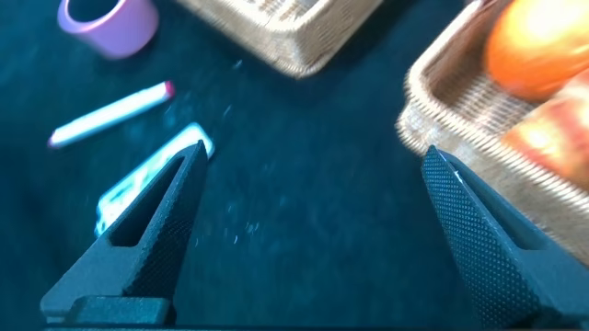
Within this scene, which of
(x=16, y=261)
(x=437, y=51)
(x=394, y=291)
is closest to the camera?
(x=437, y=51)

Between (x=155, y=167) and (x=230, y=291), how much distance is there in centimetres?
13.9

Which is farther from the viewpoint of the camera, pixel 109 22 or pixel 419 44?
pixel 109 22

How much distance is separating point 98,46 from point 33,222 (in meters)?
0.210

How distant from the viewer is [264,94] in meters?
0.304

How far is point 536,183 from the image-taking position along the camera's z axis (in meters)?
0.167

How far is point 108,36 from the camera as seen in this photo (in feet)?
1.082

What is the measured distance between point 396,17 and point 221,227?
26.5cm

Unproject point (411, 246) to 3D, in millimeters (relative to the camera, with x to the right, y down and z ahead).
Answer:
(93, 61, 232)

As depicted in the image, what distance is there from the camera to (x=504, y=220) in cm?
8.9

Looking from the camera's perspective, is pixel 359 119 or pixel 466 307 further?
pixel 359 119

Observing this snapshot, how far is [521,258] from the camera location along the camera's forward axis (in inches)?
2.94

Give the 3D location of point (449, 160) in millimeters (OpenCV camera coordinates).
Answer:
(58, -3, 111)

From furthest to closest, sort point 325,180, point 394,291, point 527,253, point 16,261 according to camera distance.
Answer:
point 16,261, point 325,180, point 394,291, point 527,253

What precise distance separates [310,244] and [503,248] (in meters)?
0.181

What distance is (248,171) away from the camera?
282mm

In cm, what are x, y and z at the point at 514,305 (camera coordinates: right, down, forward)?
(5.5, 3.4, 7.3)

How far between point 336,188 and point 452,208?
0.156 meters

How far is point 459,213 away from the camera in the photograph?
99 millimetres

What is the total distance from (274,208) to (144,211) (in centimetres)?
18.0

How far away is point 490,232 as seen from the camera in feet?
0.271

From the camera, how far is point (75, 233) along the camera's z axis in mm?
305
